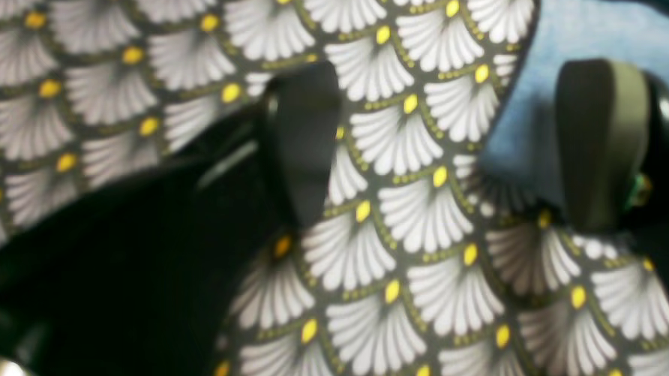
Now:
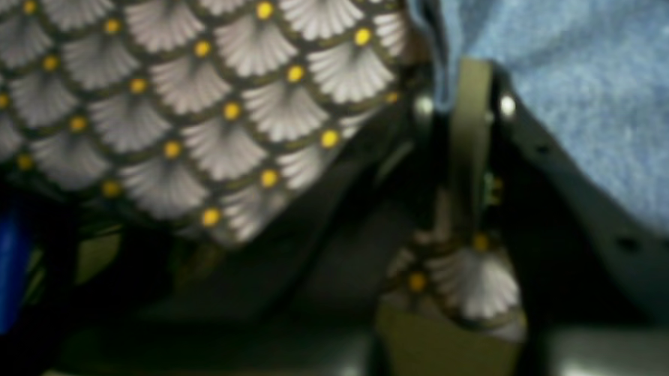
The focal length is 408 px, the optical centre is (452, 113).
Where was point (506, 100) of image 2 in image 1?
moved
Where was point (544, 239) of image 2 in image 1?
on the gripper
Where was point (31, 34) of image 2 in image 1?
out of view
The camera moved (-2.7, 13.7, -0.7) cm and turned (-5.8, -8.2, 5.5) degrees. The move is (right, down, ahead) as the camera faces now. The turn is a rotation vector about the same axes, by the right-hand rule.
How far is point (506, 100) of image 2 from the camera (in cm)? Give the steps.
Match in image 1: it moved, so can't triangulate
Depth by eye ≈ 9.8 cm
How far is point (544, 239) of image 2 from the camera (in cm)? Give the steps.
Match in image 1: it moves with the camera, so can't triangulate
Depth by eye ≈ 7.8 cm
